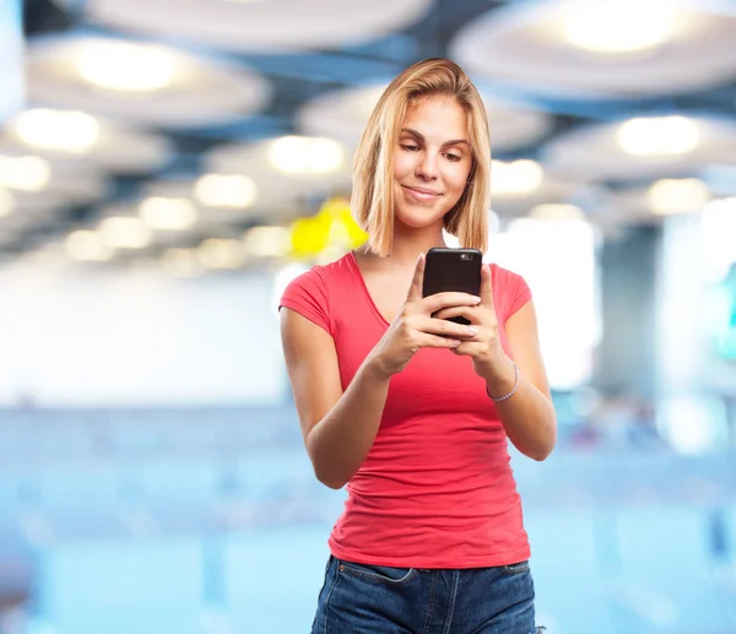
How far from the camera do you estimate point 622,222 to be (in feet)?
63.8

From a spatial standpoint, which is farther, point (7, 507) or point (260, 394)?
point (260, 394)

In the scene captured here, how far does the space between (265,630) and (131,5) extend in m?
4.26

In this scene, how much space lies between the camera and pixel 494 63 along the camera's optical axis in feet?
22.2

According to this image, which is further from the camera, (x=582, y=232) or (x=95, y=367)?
(x=95, y=367)

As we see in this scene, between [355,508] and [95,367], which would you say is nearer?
[355,508]

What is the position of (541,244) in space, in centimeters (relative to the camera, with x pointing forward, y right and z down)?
(2097, 412, -172)

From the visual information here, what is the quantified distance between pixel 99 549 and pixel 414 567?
1.96 m

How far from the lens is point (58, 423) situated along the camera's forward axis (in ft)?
35.5

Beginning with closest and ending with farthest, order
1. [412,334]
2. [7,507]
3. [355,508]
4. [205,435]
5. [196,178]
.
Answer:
[412,334] < [355,508] < [7,507] < [205,435] < [196,178]

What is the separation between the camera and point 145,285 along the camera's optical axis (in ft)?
94.7

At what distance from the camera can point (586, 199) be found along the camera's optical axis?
52.6 feet

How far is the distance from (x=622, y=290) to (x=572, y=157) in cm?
1009

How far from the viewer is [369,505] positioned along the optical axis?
48.6 inches

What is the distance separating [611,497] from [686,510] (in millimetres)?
360

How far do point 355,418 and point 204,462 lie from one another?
5.50 m

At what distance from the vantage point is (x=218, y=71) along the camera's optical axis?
732 cm

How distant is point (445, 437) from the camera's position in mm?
1212

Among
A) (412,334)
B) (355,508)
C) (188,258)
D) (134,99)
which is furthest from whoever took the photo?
(188,258)

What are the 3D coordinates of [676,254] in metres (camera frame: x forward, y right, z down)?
(19.77, 6.91, -1.40)

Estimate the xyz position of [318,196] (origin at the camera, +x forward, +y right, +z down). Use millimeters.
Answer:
(16375, -922, -2230)

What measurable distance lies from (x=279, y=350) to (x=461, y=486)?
2943 centimetres

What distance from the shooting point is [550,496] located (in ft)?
13.3
